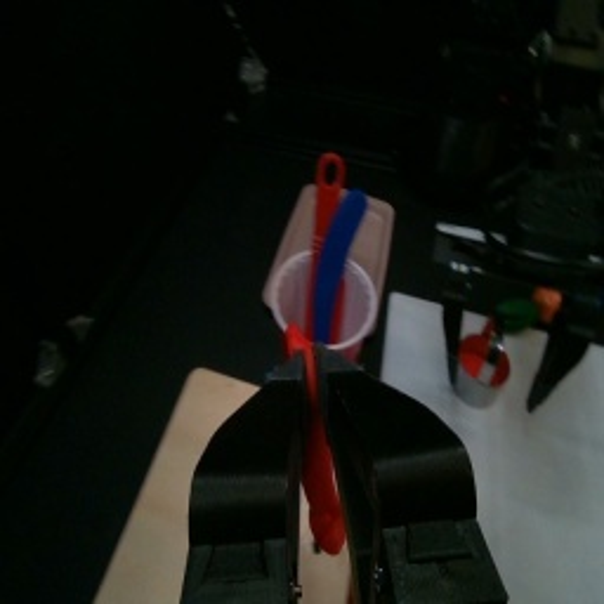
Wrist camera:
- pixel <454, 147> observed depth: 0.511 m.
- pixel <107, 465> vs pixel <369, 491> depth delta: 0.274 m.
- pixel <267, 451> distance from viewpoint: 0.078 m.
- nearer the camera, pixel <154, 277> or pixel <322, 149>: Pixel <154, 277>.
- camera-to-pixel <267, 362> distance: 0.409 m.
